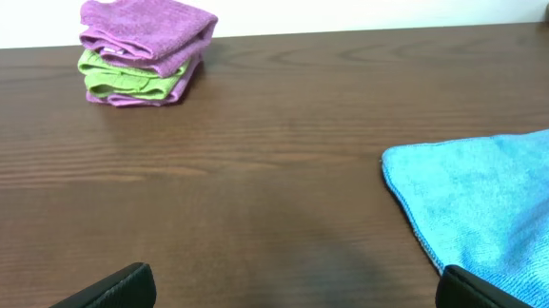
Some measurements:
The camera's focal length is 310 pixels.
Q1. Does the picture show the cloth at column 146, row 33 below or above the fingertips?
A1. Above

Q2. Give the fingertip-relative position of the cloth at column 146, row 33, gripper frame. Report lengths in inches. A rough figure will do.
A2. Left 7 in, up 2 in and forward 13 in

